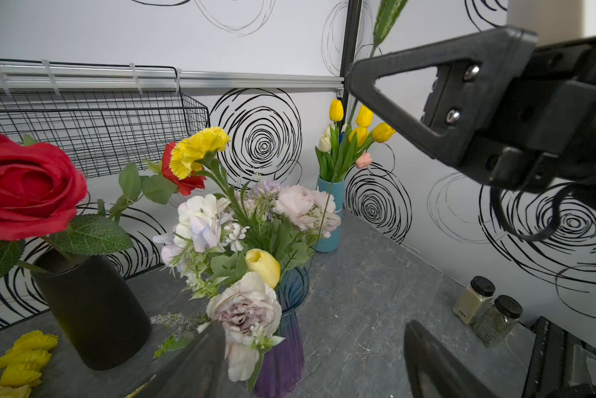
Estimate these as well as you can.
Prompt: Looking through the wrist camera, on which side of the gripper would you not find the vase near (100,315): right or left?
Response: right

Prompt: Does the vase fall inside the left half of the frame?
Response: yes

